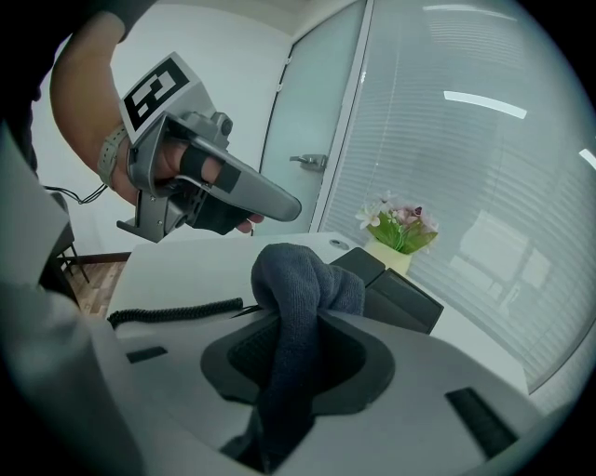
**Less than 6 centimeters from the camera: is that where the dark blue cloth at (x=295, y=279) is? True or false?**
false

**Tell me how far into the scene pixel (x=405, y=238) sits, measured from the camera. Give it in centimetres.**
27.2 centimeters

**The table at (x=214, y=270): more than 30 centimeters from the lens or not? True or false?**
false

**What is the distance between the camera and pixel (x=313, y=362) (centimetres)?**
8.4 centimeters

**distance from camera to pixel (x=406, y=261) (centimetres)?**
26.8 centimeters

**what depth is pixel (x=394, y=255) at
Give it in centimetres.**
27.1 centimeters

